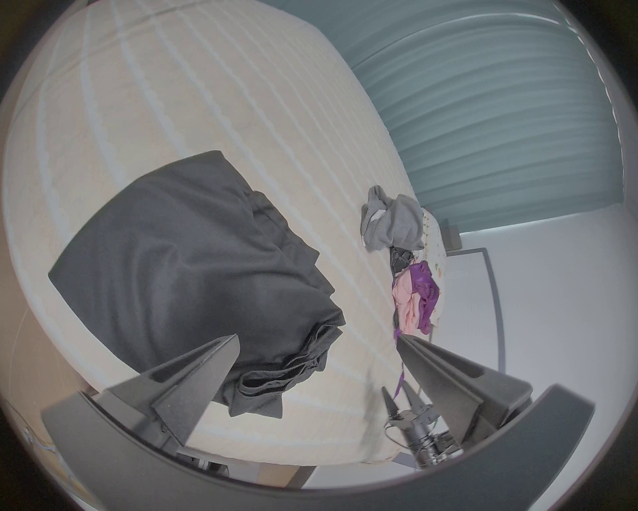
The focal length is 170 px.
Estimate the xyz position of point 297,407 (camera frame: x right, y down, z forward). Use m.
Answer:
(-0.031, 0.229, 0.208)

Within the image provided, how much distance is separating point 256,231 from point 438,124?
1.522 metres

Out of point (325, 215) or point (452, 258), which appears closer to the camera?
point (325, 215)

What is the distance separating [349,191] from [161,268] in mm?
380

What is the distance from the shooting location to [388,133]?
89.0cm

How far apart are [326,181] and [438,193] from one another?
4.744 ft

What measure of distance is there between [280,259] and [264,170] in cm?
13.4

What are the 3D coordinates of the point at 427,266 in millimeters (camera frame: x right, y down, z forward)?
(370, 37, 523)

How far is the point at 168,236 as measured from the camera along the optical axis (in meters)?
0.126

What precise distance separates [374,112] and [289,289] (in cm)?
109.7

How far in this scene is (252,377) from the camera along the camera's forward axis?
0.163 metres

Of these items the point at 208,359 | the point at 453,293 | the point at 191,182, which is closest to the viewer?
the point at 208,359

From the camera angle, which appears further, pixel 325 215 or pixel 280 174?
pixel 325 215

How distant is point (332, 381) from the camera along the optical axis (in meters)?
0.270

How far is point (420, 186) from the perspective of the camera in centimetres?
130.6

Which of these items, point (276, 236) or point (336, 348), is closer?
point (276, 236)

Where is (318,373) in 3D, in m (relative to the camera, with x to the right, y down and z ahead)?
(0.001, 0.192, 0.249)

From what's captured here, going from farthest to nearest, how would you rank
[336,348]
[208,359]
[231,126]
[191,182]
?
[336,348] → [231,126] → [191,182] → [208,359]

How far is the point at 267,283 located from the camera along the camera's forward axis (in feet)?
0.634

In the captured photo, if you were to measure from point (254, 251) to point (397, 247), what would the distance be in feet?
1.465

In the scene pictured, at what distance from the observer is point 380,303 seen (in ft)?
1.429

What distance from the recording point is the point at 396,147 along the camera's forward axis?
3.881 feet

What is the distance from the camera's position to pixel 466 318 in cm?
77.9
